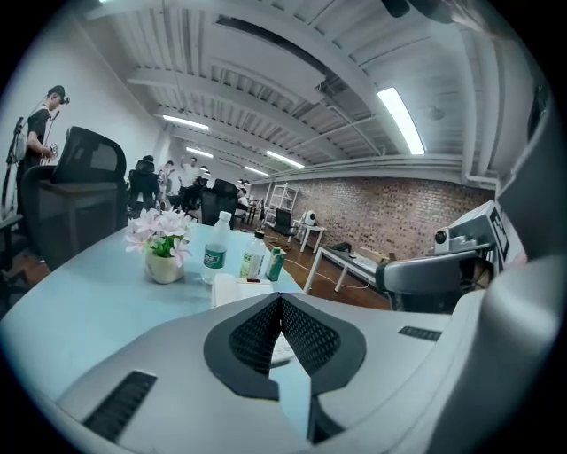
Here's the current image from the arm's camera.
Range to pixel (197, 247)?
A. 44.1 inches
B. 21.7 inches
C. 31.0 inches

B

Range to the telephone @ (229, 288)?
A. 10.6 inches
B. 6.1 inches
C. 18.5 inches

A

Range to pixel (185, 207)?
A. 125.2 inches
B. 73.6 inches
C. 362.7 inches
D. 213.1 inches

A

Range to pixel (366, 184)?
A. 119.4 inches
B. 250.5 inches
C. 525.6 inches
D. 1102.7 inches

A

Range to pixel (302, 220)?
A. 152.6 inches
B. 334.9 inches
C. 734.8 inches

A

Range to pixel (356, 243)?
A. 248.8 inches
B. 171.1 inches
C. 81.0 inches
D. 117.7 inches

D

